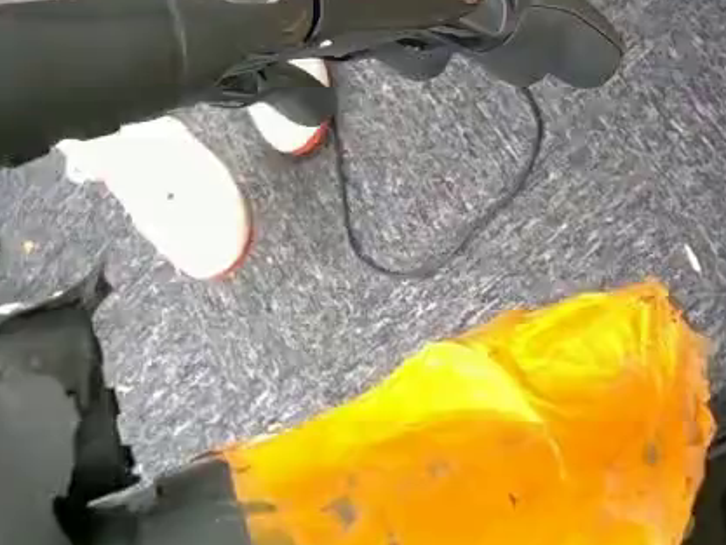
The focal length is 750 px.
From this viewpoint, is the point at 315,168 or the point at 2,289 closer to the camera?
the point at 315,168

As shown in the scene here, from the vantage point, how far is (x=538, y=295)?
0.64 m

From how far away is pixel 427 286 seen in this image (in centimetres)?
70.0

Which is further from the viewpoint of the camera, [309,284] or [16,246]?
[16,246]

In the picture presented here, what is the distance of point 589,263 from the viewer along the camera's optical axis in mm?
617

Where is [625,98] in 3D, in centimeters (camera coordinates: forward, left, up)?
(60.8, -22.2, 14.7)

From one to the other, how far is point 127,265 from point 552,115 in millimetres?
538

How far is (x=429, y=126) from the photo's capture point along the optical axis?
71.0 cm

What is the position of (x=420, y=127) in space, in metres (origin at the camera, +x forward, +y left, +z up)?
(0.714, -0.056, 0.139)

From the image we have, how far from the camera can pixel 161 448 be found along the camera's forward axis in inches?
34.19

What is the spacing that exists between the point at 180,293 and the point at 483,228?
37.7 cm

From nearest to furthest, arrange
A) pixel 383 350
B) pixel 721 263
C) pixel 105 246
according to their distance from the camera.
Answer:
pixel 721 263 → pixel 383 350 → pixel 105 246

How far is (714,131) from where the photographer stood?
0.57m

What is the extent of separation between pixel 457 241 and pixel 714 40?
275 mm

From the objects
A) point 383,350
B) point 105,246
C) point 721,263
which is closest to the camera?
point 721,263

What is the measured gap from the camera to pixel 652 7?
601 millimetres

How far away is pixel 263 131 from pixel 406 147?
170 mm

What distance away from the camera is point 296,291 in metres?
0.78

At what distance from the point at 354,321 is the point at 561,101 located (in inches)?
11.30

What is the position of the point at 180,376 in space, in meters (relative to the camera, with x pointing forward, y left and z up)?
(0.861, 0.203, -0.117)

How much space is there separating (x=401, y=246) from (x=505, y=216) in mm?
109

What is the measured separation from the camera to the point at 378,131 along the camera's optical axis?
74.0 centimetres
